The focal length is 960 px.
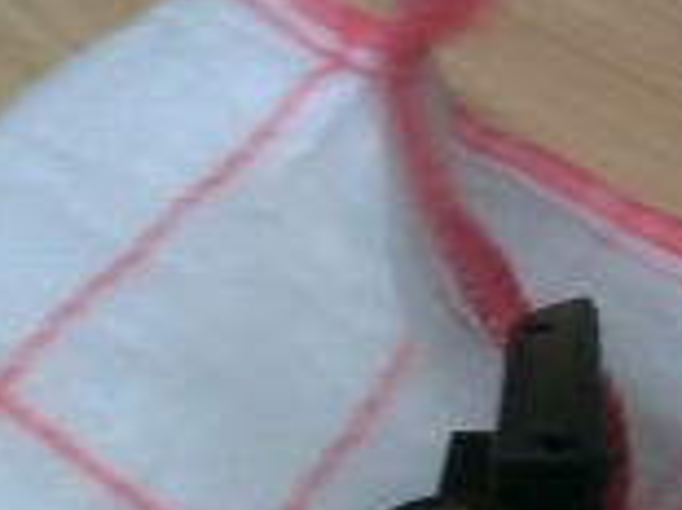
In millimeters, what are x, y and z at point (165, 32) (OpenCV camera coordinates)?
(-32, -43, 202)

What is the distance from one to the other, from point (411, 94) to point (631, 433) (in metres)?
0.081

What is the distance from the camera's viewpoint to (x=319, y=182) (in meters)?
0.176

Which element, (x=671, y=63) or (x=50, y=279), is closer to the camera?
(x=50, y=279)

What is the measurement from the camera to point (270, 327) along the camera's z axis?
0.158 m

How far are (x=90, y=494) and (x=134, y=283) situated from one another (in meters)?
0.037

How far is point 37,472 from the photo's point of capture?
0.481ft

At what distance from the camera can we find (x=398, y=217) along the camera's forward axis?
0.550ft

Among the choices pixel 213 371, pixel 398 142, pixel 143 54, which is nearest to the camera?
pixel 213 371

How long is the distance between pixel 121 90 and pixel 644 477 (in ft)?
0.396

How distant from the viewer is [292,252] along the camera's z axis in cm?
16.7

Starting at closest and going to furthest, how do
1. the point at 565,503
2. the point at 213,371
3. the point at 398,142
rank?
the point at 565,503 → the point at 213,371 → the point at 398,142

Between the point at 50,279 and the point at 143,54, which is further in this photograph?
the point at 143,54

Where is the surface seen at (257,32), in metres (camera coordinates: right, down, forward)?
(-0.015, -0.043, 0.200)

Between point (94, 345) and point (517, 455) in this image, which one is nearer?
point (517, 455)

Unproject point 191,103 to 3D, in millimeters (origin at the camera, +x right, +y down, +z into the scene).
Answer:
(-26, -27, 190)

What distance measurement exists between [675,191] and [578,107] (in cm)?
2.6

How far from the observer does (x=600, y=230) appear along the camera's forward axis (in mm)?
162

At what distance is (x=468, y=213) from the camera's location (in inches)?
6.58

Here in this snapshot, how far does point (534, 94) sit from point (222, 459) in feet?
0.301

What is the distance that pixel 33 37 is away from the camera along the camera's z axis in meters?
0.204

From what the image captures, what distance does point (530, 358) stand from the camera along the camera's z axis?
0.089m
